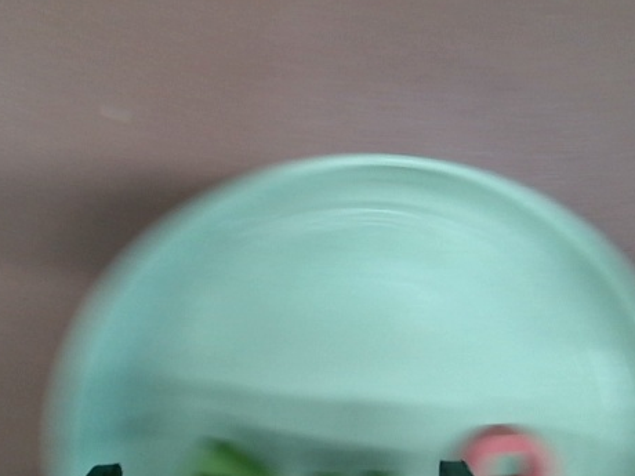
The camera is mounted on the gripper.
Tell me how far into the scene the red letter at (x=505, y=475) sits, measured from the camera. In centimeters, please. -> Roughly 18.1cm.
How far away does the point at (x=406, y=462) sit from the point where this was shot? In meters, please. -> Roughly 0.183m from the viewpoint.
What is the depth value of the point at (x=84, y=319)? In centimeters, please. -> Roughly 18.6cm from the viewpoint.
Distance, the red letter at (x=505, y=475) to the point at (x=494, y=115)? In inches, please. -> Around 4.9in.
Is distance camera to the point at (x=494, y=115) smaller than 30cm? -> Yes
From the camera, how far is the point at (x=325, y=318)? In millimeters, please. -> Around 180mm.
